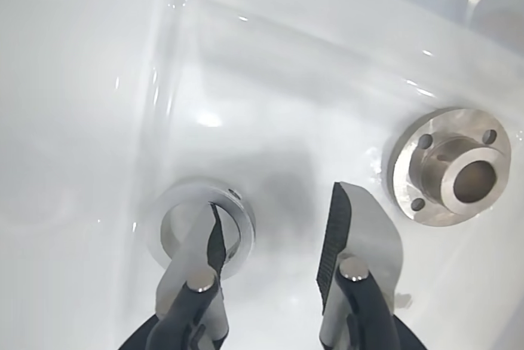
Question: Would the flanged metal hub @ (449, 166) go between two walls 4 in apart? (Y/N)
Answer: Y

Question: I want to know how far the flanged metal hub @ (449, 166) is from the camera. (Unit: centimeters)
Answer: 13.1 cm

